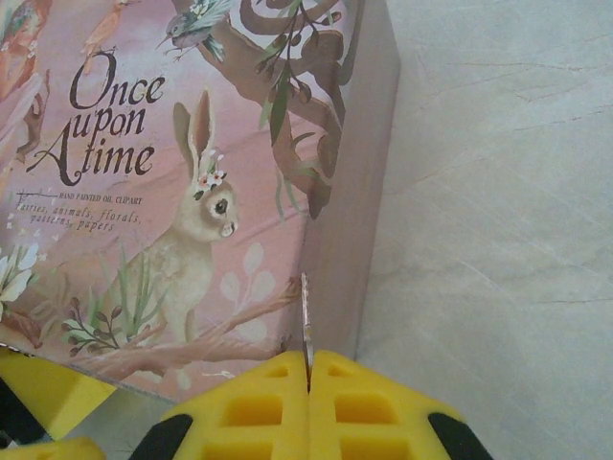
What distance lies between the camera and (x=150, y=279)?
114 mm

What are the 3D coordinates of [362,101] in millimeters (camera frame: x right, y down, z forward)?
(22, -47, 135)

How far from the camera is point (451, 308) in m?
0.16

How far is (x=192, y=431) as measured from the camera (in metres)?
0.06

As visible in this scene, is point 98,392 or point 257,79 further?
point 98,392

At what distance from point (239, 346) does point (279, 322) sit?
0.042 feet

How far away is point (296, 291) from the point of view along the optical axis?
0.10 metres

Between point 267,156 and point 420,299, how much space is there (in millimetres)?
98

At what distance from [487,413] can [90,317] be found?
150mm

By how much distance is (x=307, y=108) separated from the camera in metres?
0.11

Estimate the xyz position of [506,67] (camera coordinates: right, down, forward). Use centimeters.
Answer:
(9.6, -7.7, 17.5)

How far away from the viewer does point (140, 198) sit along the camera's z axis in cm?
12.4

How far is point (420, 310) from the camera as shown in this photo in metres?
0.17

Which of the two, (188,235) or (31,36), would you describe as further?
(31,36)

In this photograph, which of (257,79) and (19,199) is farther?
(19,199)

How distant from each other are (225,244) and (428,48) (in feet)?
0.52

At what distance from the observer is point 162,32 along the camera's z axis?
139 millimetres

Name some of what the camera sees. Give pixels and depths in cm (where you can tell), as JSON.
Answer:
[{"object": "key", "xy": [306, 321]}, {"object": "tin", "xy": [172, 192], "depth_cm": 11.9}]
